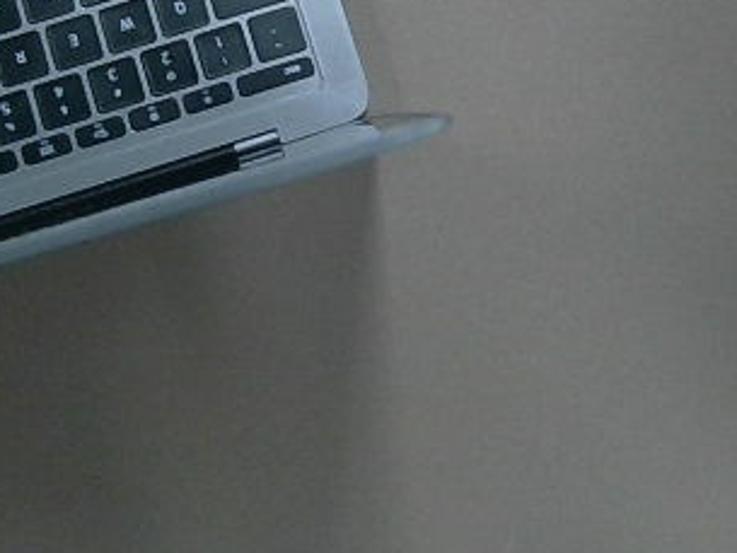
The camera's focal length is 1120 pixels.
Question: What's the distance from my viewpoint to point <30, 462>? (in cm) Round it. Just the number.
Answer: 38

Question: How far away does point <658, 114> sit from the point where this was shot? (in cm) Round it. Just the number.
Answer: 38

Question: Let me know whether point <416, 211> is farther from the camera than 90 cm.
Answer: No

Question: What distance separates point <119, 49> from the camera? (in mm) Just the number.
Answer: 371

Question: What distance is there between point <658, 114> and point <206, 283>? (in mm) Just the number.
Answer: 163

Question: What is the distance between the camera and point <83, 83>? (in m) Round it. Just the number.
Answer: 0.37

